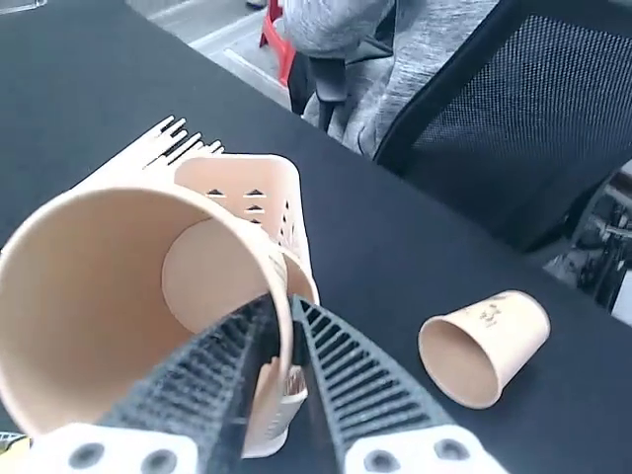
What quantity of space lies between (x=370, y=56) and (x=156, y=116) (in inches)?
13.84

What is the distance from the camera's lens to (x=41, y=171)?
433mm

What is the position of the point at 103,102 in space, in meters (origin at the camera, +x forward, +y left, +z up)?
(0.488, 0.225, 0.140)

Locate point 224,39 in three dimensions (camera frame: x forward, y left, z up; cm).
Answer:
(166.3, 31.7, 71.2)

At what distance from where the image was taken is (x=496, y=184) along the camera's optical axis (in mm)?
602

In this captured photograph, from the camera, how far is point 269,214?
0.312 metres

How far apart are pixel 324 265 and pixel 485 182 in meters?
0.309

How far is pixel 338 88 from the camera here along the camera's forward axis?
0.661 metres

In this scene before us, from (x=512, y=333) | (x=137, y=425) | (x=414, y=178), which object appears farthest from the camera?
(x=414, y=178)

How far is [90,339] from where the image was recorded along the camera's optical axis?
0.153m

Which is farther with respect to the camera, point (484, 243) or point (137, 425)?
point (484, 243)

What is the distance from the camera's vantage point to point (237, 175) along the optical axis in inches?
11.38

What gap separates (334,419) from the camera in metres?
0.087

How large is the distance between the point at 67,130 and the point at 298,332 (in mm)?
442

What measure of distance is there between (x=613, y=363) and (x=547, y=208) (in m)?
0.307

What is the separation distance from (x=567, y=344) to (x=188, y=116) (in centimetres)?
43.4

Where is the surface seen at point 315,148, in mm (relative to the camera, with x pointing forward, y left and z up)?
(485, -5, 90)

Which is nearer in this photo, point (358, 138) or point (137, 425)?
point (137, 425)

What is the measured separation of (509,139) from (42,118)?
51.7 centimetres

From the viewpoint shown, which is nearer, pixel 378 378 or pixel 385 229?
pixel 378 378

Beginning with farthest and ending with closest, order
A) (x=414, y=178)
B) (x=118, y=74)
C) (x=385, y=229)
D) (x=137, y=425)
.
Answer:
(x=414, y=178)
(x=118, y=74)
(x=385, y=229)
(x=137, y=425)

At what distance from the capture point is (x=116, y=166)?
1.445 feet

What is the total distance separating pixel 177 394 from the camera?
92 mm
